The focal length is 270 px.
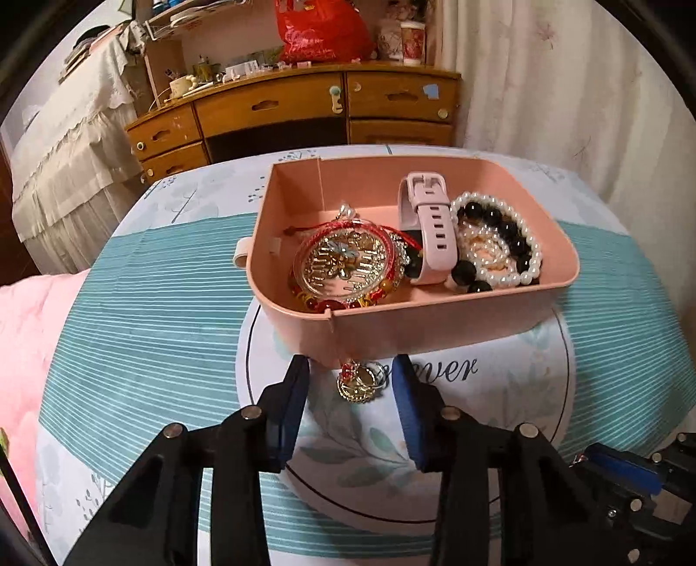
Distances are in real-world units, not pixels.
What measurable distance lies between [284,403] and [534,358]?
13.5 centimetres

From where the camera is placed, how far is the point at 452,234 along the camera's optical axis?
115 millimetres

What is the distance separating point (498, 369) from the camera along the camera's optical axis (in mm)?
122

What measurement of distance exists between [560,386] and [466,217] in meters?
0.14

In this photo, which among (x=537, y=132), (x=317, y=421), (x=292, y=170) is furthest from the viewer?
(x=537, y=132)

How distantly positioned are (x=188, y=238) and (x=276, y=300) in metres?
0.14

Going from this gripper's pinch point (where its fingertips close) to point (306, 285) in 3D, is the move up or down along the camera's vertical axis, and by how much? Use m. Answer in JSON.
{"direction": "up", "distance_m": 0.040}

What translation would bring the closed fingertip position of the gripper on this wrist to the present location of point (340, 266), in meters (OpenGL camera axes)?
(-0.003, 0.052, -0.029)

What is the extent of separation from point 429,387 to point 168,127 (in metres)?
1.05

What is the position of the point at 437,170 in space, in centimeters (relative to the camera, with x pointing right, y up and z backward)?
(6.9, 9.4, -17.9)

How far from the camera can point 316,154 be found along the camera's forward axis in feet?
0.91

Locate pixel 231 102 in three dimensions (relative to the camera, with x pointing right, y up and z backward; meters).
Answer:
(-0.360, 0.600, -0.619)

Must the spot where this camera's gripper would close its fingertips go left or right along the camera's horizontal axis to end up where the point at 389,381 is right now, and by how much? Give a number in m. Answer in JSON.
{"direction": "right", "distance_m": 0.021}

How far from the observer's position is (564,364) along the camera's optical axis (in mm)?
118

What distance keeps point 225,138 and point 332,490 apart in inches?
38.18

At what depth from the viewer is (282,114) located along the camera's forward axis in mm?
670

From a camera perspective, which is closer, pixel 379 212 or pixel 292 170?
pixel 292 170

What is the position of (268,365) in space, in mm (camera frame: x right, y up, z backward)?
(-41, -37, -133)

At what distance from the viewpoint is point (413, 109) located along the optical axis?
64.6cm

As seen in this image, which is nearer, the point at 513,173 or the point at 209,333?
the point at 209,333

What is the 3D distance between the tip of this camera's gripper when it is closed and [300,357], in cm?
2.5

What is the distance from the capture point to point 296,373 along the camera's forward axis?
0.343ft

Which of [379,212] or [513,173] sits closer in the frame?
[379,212]

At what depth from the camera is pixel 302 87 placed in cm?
60.1

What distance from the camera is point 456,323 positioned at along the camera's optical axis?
110mm

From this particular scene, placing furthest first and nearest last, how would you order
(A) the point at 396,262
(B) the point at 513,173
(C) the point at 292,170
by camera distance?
(B) the point at 513,173 > (C) the point at 292,170 > (A) the point at 396,262

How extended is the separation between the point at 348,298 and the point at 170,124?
98.8cm
